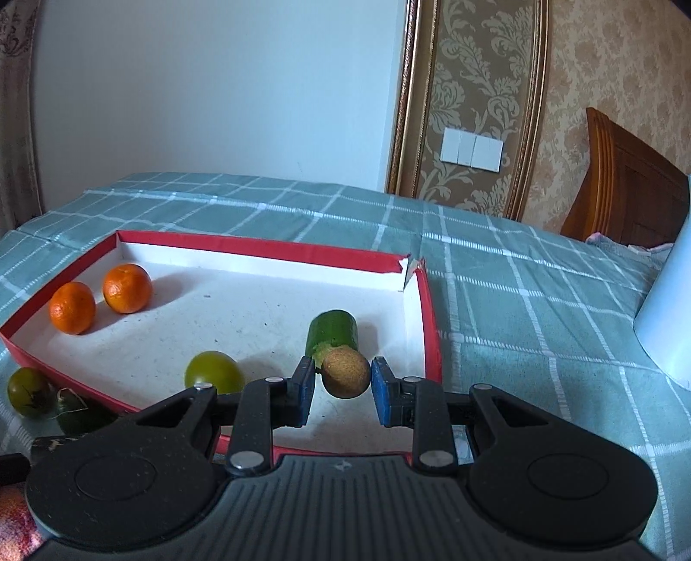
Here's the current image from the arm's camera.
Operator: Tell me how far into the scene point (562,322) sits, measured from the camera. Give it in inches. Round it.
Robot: 11 in or so.
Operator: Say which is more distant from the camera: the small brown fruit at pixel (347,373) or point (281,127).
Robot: Point (281,127) sits farther back.
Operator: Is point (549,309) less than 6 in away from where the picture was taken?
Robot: no
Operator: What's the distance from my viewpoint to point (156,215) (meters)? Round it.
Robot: I'd say 0.42 m.
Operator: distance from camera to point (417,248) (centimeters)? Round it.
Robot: 39 cm or so.
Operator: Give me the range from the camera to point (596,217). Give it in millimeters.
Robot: Around 731 mm.
